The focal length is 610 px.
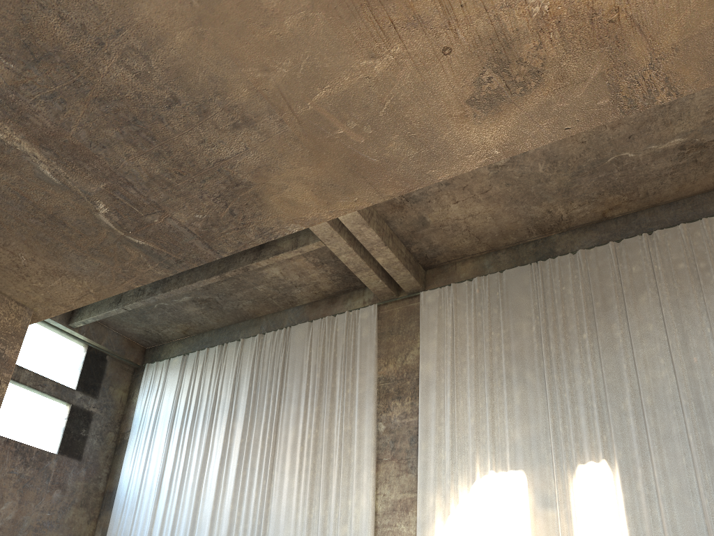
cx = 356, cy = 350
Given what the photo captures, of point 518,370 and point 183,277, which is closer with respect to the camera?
point 518,370

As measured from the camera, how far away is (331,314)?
15007 millimetres

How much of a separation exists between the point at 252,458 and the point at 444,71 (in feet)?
39.5

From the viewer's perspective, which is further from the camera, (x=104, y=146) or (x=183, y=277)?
(x=183, y=277)

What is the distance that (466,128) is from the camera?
3347mm

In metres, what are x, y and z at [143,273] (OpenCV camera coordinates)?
(-1.66, -0.61, 4.78)

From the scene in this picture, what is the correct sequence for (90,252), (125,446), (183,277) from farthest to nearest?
(125,446) > (183,277) > (90,252)

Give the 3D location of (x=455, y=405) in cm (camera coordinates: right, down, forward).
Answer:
(192, 106, 1194)

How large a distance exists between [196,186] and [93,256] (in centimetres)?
127

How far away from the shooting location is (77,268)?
476cm

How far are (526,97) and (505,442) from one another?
28.7ft

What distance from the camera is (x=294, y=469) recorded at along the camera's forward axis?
1337 cm

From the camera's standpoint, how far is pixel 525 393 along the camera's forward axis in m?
11.3

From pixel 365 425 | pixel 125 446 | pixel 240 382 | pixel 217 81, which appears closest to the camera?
pixel 217 81

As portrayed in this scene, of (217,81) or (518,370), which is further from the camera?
(518,370)

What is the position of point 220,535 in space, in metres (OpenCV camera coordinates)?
(-3.04, 4.11, 13.65)

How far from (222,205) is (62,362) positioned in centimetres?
4082

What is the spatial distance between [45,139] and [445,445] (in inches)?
370

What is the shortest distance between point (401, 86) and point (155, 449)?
14498 mm

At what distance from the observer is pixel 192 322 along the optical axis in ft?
55.2

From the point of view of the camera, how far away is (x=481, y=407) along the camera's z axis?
1172cm

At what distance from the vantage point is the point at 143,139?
354 cm

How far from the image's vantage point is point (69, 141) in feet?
11.7
